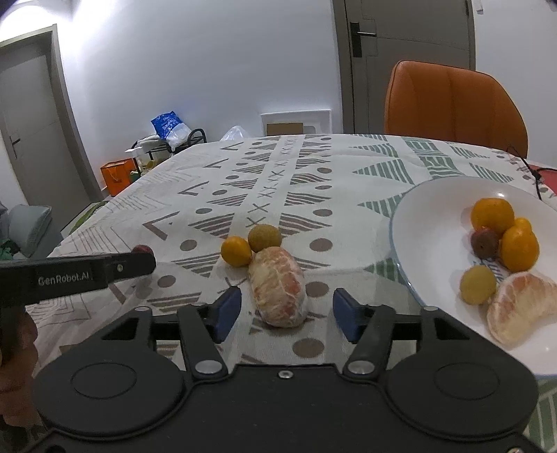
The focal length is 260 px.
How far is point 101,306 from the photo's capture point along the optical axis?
0.181 meters

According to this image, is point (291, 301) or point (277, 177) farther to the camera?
point (277, 177)

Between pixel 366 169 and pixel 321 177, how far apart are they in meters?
0.060

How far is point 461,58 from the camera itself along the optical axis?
105.0 cm

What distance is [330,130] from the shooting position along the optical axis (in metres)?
1.566

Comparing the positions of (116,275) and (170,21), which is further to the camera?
(170,21)

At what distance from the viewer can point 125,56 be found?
1.459 meters

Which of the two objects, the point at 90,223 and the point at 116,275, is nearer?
the point at 116,275

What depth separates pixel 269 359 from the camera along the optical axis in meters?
0.141

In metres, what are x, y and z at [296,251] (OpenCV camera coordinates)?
(0.009, 0.018, 0.214)

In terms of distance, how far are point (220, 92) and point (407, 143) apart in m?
1.578

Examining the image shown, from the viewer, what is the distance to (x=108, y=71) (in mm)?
1548

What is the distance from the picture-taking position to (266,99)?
1.553 m

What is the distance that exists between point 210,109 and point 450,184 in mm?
1816

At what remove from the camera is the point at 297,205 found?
26.5cm

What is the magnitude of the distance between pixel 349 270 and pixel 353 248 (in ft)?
0.080

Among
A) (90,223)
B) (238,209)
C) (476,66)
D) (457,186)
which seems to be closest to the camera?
(457,186)

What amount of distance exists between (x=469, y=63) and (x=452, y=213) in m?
1.643

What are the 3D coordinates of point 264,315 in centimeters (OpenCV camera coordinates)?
(-1.3, 5.3, 15.5)

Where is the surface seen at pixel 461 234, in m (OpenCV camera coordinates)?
(0.155, 0.004, 0.193)

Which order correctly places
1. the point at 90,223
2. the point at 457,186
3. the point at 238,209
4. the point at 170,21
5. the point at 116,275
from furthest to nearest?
1. the point at 170,21
2. the point at 90,223
3. the point at 238,209
4. the point at 457,186
5. the point at 116,275

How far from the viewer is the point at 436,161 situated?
0.316m

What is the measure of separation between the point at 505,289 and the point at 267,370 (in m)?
0.160
